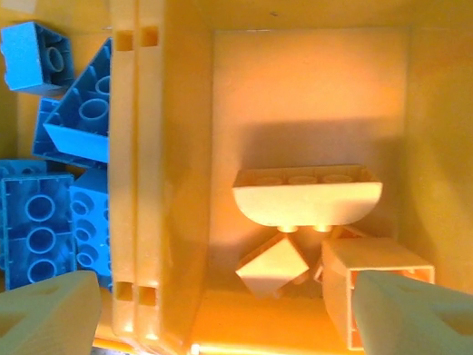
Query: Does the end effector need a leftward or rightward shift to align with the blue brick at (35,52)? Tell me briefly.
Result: Relative to the end effector, the blue brick at (35,52) falls on the left.
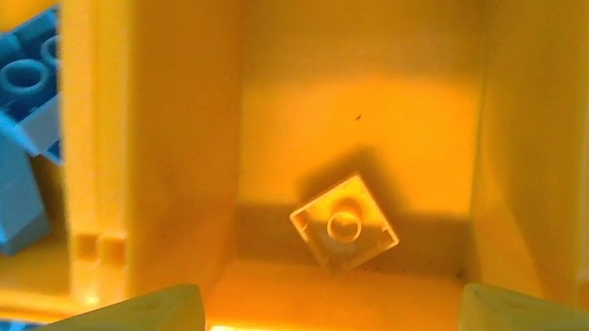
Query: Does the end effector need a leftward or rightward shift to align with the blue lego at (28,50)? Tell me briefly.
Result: Relative to the end effector, the blue lego at (28,50) falls on the left.
